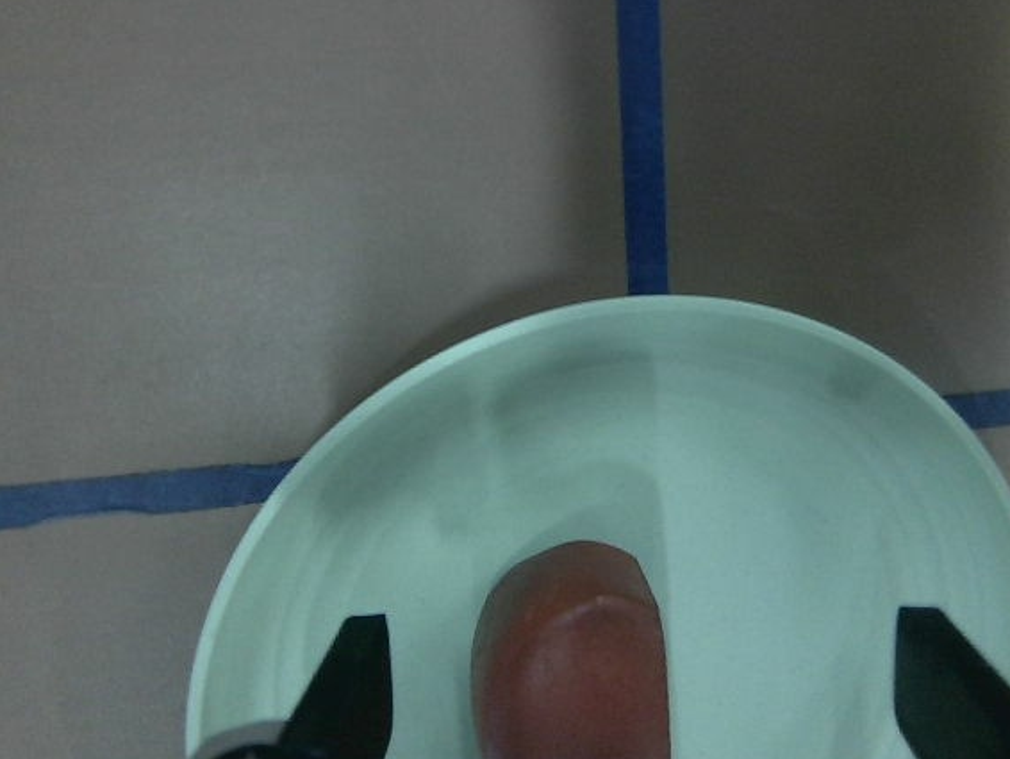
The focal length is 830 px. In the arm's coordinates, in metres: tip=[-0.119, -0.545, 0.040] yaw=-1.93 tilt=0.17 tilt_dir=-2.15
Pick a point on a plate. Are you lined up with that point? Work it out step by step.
Plate: at (794, 493)
Where the gripper would land: (625, 610)
Gap right in the picture ≈ 0.051 m
Gap up in the picture ≈ 0.010 m
Picture right, in the arm's axes = (cos(yaw), sin(yaw)) = (cos(-1.93), sin(-1.93)) = (-0.352, -0.936)
Picture up, in the arm's axes = (-sin(yaw), cos(yaw)) = (0.936, -0.352)
Move = gap right · picture right + gap up · picture up = 0.051 · (-0.352, -0.936) + 0.010 · (0.936, -0.352) = (-0.009, -0.051) m
New position = tip + move = (-0.119, -0.545) + (-0.009, -0.051) = (-0.128, -0.596) m
Distance to move = √((-0.009)² + (-0.051)²) = 0.052 m
Lined up (within 0.02 m)? 0.052 ≥ 0.02, so no
